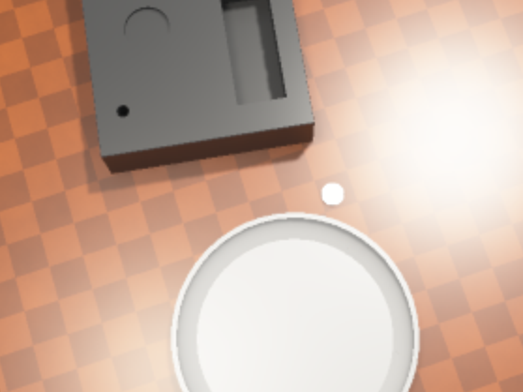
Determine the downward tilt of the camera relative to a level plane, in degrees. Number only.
78
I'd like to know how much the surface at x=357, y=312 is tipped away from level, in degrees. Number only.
0
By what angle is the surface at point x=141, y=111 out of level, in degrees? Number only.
0
